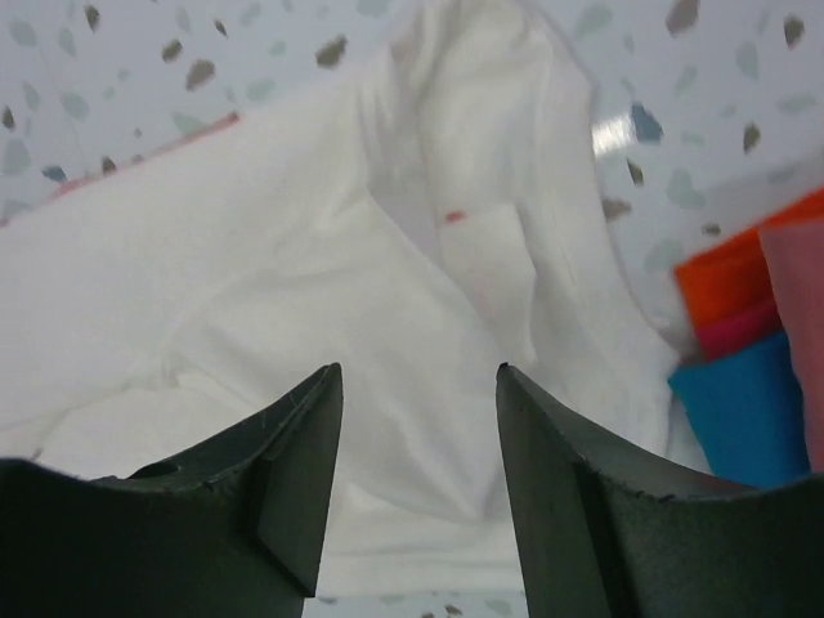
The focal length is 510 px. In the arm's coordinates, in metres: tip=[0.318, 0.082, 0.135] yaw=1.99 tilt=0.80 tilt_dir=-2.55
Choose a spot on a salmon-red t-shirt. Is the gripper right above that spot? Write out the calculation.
Salmon-red t-shirt: at (801, 296)
Going straight down, the gripper lands at: (462, 327)
Gap right in the picture ≈ 0.131 m
Gap up in the picture ≈ 0.021 m
Picture right, in the arm's axes = (cos(yaw), sin(yaw)) = (cos(1.99), sin(1.99)) = (-0.407, 0.913)
Picture up, in the arm's axes = (-sin(yaw), cos(yaw)) = (-0.913, -0.407)
Move = gap right * picture right + gap up * picture up = 0.131 * (-0.407, 0.913) + 0.021 * (-0.913, -0.407) = (-0.072, 0.111) m
New position = tip + move = (0.318, 0.082) + (-0.072, 0.111) = (0.246, 0.193) m
Length of the move = sqrt((-0.072)^2 + 0.111^2) = 0.132 m
Lined up (within 0.02 m)? 0.132 >= 0.02, so no
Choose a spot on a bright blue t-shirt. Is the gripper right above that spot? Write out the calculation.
Bright blue t-shirt: at (740, 412)
Going straight down, the gripper lands at: (462, 327)
Gap right in the picture ≈ 0.123 m
Gap up in the picture ≈ -0.029 m
Picture right, in the arm's axes = (cos(yaw), sin(yaw)) = (cos(1.99), sin(1.99)) = (-0.407, 0.913)
Picture up, in the arm's axes = (-sin(yaw), cos(yaw)) = (-0.913, -0.407)
Move = gap right * picture right + gap up * picture up = 0.123 * (-0.407, 0.913) + (-0.029) * (-0.913, -0.407) = (-0.024, 0.124) m
New position = tip + move = (0.318, 0.082) + (-0.024, 0.124) = (0.294, 0.206) m
Length of the move = sqrt((-0.024)^2 + 0.124^2) = 0.126 m
Lined up (within 0.02 m)? 0.126 >= 0.02, so no
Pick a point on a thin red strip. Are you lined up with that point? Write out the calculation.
Thin red strip: at (169, 148)
Going straight down, the gripper lands at: (462, 327)
Gap right in the picture ≈ -0.167 m
Gap up in the picture ≈ 0.100 m
Picture right, in the arm's axes = (cos(yaw), sin(yaw)) = (cos(1.99), sin(1.99)) = (-0.407, 0.913)
Picture up, in the arm's axes = (-sin(yaw), cos(yaw)) = (-0.913, -0.407)
Move = gap right * picture right + gap up * picture up = -0.167 * (-0.407, 0.913) + 0.100 * (-0.913, -0.407) = (-0.023, -0.193) m
New position = tip + move = (0.318, 0.082) + (-0.023, -0.193) = (0.295, -0.111) m
Length of the move = sqrt((-0.023)^2 + (-0.193)^2) = 0.194 m
Lined up (within 0.02 m)? 0.194 >= 0.02, so no
